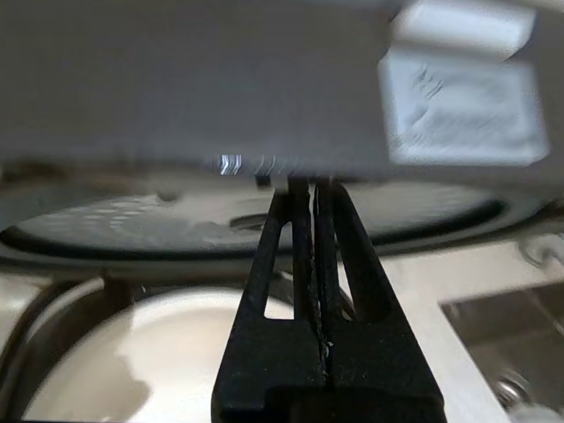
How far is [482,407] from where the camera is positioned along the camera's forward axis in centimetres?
52.9

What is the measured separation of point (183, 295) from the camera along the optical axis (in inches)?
13.33

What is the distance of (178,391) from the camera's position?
384 millimetres

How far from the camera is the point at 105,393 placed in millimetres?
324

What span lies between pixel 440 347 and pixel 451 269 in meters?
0.150

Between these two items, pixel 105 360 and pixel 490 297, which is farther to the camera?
pixel 490 297

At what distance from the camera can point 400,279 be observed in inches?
24.91

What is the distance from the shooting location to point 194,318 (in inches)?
13.82

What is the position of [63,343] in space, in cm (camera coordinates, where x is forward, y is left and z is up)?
(30.7, 15.8, -9.6)

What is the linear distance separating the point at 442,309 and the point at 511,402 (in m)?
0.332

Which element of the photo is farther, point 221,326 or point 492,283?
point 492,283

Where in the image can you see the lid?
[102,82]

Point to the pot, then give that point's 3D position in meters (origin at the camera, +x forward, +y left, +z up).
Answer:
[155,363], at (0.366, 0.108, -0.130)

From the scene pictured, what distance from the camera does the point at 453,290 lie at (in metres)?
0.651

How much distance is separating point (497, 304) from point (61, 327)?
2.106ft

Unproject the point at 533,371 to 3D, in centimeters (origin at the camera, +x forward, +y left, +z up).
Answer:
(85.8, -48.6, -30.9)

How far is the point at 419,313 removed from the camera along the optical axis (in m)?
0.598

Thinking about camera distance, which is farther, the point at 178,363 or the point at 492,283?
the point at 492,283

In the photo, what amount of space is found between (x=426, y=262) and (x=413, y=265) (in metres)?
0.027
